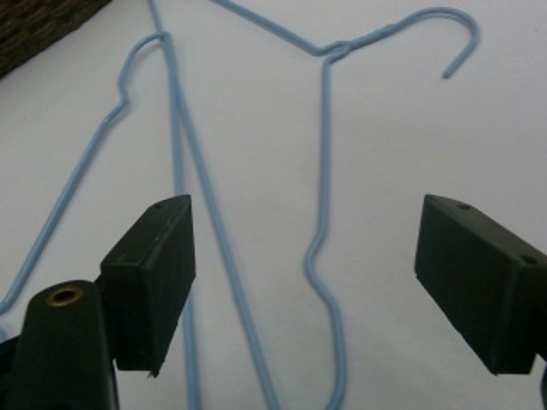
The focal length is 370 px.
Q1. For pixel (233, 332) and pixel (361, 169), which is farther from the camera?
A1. Pixel (361, 169)

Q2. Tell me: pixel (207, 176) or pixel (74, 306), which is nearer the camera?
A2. Pixel (74, 306)

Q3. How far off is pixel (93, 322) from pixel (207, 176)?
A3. 16.2 cm

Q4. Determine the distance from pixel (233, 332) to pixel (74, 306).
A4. 11.6 cm

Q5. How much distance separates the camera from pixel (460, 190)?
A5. 18.8 cm

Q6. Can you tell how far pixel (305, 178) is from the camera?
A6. 20.7 cm

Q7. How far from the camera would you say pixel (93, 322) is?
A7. 6.1 cm

